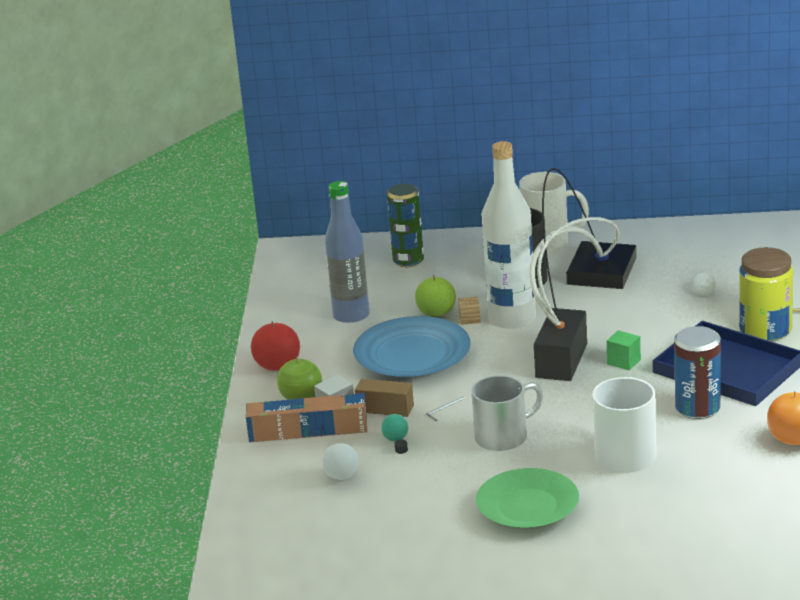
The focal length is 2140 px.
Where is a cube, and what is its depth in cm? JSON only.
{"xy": [469, 310], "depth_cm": 337.9}
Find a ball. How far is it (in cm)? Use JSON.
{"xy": [394, 427], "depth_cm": 308.7}
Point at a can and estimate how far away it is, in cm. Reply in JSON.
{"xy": [405, 225], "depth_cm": 352.8}
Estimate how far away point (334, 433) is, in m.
3.136
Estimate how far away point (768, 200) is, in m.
3.721
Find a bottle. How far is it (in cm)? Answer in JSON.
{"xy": [507, 247], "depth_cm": 329.8}
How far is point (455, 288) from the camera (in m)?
3.495
